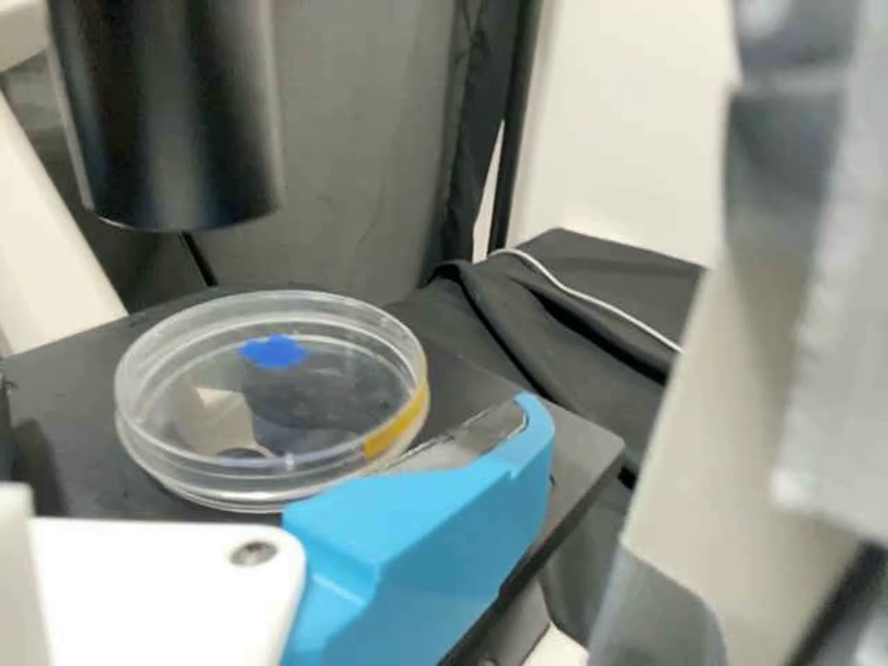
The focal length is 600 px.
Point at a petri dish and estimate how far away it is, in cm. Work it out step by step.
Pixel: (260, 398)
Endpoints: (129, 453), (413, 334)
Span in pixels = √((413 - 129)² + (453 - 334)²) = 308 px
Real span ≈ 9.3 cm
Distance from the camera = focal length × real span / span in pixels = 600 × 9.3 / 308 = 18.1 cm
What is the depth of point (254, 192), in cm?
14.7
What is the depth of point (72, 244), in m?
0.263
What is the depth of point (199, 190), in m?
0.139
